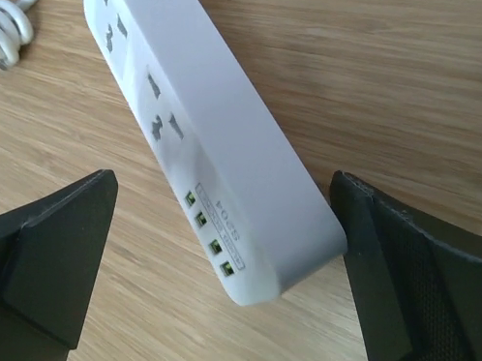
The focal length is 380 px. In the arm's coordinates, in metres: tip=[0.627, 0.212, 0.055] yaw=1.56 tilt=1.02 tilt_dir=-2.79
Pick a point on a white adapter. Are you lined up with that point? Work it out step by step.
White adapter: pixel (267, 228)
Where the gripper would land if lowered vertically: (221, 181)
Error right in the image ≈ 0.030 m
Error up in the image ≈ -0.012 m
Image right, in the arm's axes = (cos(yaw), sin(yaw)) = (cos(1.56), sin(1.56)) = (0.011, 1.000)
Image up, in the arm's axes = (-sin(yaw), cos(yaw)) = (-1.000, 0.011)
Move = error right · image right + error up · image up = 0.030 · (0.011, 1.000) + (-0.012) · (-1.000, 0.011) = (0.012, 0.030) m
Goal = tip + move = (0.627, 0.212) + (0.012, 0.030) = (0.639, 0.242) m
Length of the move = √(0.012² + 0.030²) = 0.032 m
Lined up (within 0.02 m)? 0.032 ≥ 0.02, so no
